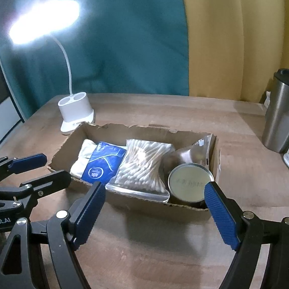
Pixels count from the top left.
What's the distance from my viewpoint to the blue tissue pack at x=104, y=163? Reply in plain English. Roughly 9.2in.
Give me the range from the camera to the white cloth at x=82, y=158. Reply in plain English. Roughly 10.5in from the viewpoint.
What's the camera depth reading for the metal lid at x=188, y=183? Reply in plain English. That's 6.7in.
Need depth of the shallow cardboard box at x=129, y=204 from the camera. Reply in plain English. Looks like 7.5in.
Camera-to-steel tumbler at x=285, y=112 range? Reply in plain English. 7.2in or so.
